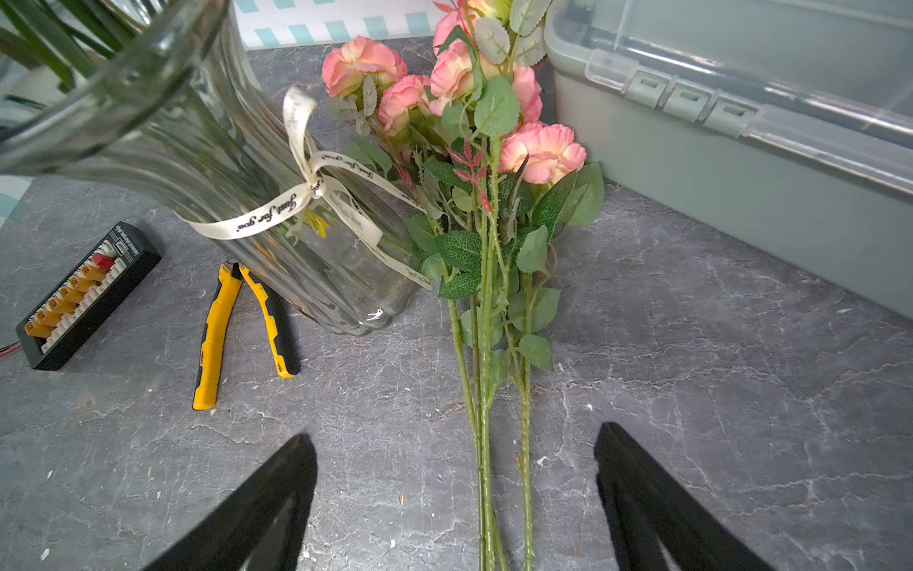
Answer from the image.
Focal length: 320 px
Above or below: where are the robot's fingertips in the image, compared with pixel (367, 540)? Above.
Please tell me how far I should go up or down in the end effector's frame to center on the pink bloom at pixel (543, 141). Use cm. 6.7cm up.
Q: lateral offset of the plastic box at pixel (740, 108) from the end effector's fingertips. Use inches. 5.4in to the right.
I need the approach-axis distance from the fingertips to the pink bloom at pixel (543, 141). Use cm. 17.8cm.
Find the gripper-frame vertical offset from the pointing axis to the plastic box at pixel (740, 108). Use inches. 3.4in up.
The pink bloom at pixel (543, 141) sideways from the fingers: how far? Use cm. 6.4cm to the right.
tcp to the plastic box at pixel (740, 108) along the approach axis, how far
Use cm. 10.6cm.
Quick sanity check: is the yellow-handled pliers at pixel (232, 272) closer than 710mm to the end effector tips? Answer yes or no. Yes.
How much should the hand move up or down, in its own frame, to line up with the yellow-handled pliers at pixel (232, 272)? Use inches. 1.8in down.
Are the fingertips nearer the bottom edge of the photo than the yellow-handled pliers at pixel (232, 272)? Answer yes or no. Yes.
